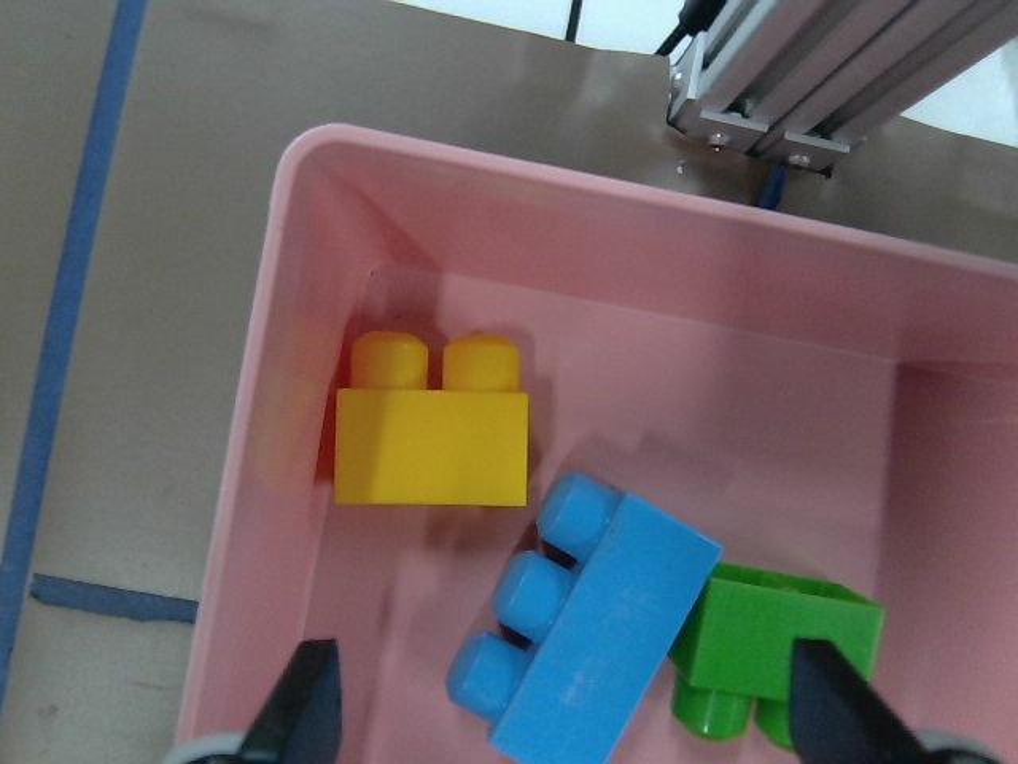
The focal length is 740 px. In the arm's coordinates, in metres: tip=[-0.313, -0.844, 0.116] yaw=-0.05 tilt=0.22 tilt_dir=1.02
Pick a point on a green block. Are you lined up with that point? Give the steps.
Green block: pixel (734, 645)
Where the gripper would land: (525, 578)
Gap right in the image ≈ 0.069 m
Gap up in the image ≈ -0.024 m
Image right, in the arm's axes = (cos(yaw), sin(yaw)) = (cos(-0.05), sin(-0.05)) = (0.999, -0.050)
Image up, in the arm's axes = (-sin(yaw), cos(yaw)) = (0.050, 0.999)
Move = gap right · image right + gap up · image up = 0.069 · (0.999, -0.050) + (-0.024) · (0.050, 0.999) = (0.068, -0.027) m
Target = tip + move = (-0.313, -0.844) + (0.068, -0.027) = (-0.245, -0.871) m
Distance to move = √(0.068² + (-0.027)²) = 0.073 m
Lined up (within 0.02 m)? 0.073 ≥ 0.02, so no
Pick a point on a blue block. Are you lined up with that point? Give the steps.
Blue block: pixel (602, 619)
Where the gripper would land: (525, 578)
Gap right in the image ≈ 0.025 m
Gap up in the image ≈ -0.013 m
Image right, in the arm's axes = (cos(yaw), sin(yaw)) = (cos(-0.05), sin(-0.05)) = (0.999, -0.050)
Image up, in the arm's axes = (-sin(yaw), cos(yaw)) = (0.050, 0.999)
Move = gap right · image right + gap up · image up = 0.025 · (0.999, -0.050) + (-0.013) · (0.050, 0.999) = (0.024, -0.014) m
Target = tip + move = (-0.313, -0.844) + (0.024, -0.014) = (-0.289, -0.858) m
Distance to move = √(0.024² + (-0.014)²) = 0.028 m
Lined up (within 0.02 m)? 0.028 ≥ 0.02, so no
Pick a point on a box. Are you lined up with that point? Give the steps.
Box: pixel (797, 382)
Where the gripper would land: (525, 578)
Gap right in the image ≈ 0.112 m
Gap up in the image ≈ 0.067 m
Image right, in the arm's axes = (cos(yaw), sin(yaw)) = (cos(-0.05), sin(-0.05)) = (0.999, -0.050)
Image up, in the arm's axes = (-sin(yaw), cos(yaw)) = (0.050, 0.999)
Move = gap right · image right + gap up · image up = 0.112 · (0.999, -0.050) + 0.067 · (0.050, 0.999) = (0.115, 0.061) m
Target = tip + move = (-0.313, -0.844) + (0.115, 0.061) = (-0.198, -0.783) m
Distance to move = √(0.115² + 0.061²) = 0.130 m
Lined up (within 0.02 m)? 0.130 ≥ 0.02, so no
